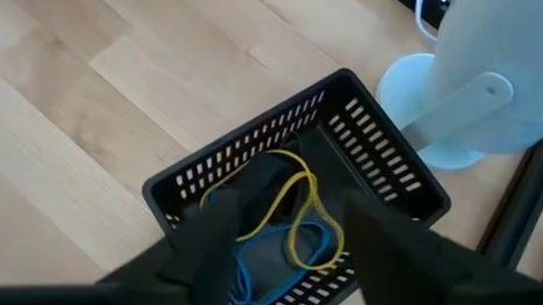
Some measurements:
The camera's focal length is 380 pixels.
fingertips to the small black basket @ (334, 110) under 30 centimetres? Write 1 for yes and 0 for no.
1
